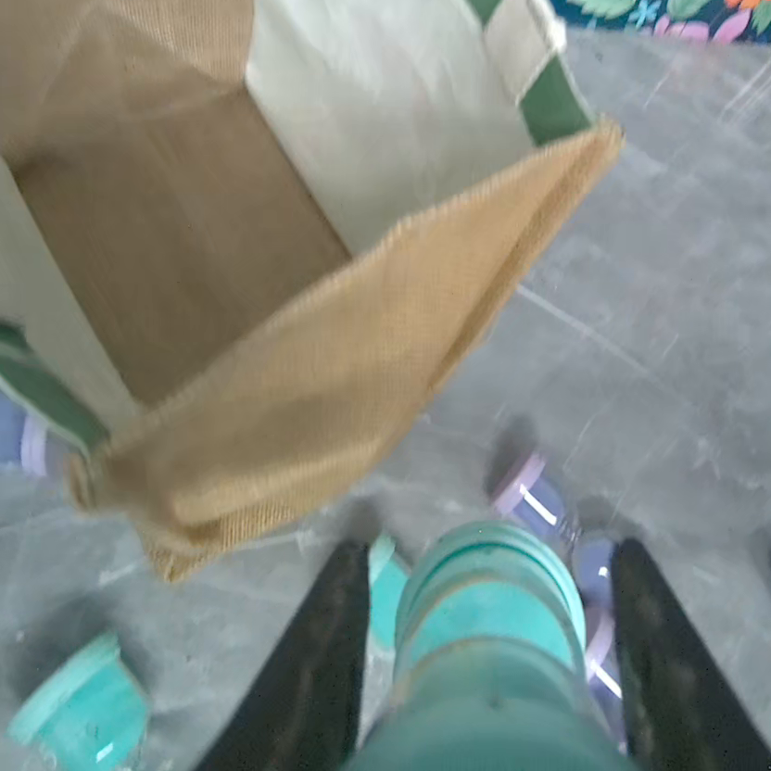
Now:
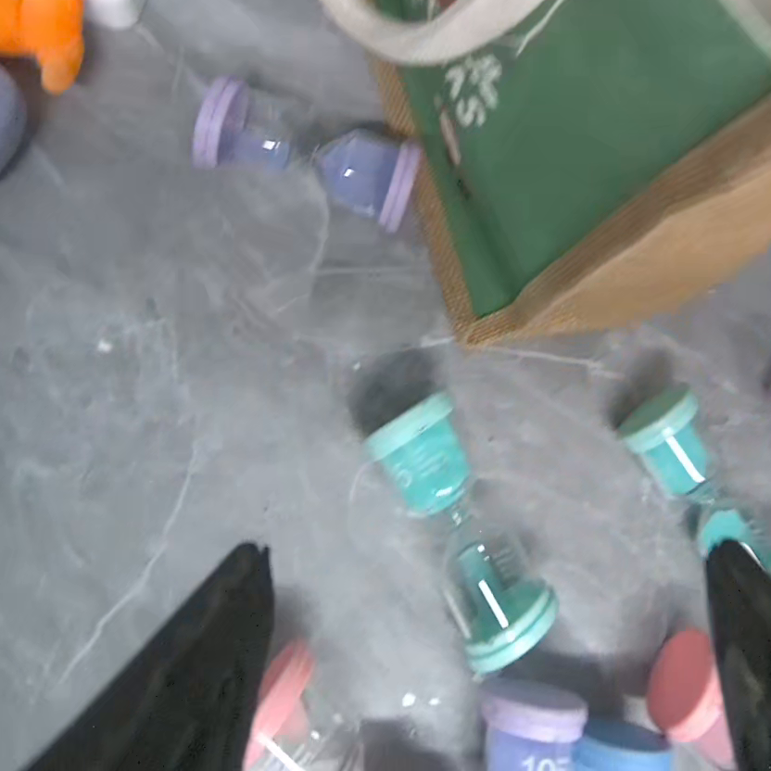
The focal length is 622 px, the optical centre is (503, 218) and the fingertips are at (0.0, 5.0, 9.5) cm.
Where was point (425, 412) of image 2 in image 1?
[72, 672]
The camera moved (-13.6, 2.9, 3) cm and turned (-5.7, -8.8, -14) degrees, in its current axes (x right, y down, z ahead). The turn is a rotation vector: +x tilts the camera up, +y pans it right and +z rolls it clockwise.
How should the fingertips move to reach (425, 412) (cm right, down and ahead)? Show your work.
Match in image 1: (72, 672)
Lens distortion: small
Without the rotation = (72, 672) rotated by (5.7, 8.8, 14) degrees = (145, 460)
Parallax in x = 145 − 425 = -280 px
Pixels from centre = 145 − 503 = -358 px
Depth = (focal length × move right − pixels from centre × move ahead) ÷ parallax = (622 × (-13.6) − (-358) × 3) ÷ (-280) = (-8459.2 − (-1074)) ÷ (-280) = -7385.2 ÷ (-280) = 26.4 cm
Right of the camera ≈ -3.3 cm
Down from the camera ≈ 7.7 cm
From the fingertips = (right, down, depth) − fingertips = (-3.3, 7.7, 26.4) − (0.0, 5.0, 9.5) = (-3.3, 2.7, 16.9) cm
Is that point where the fingertips would close? no
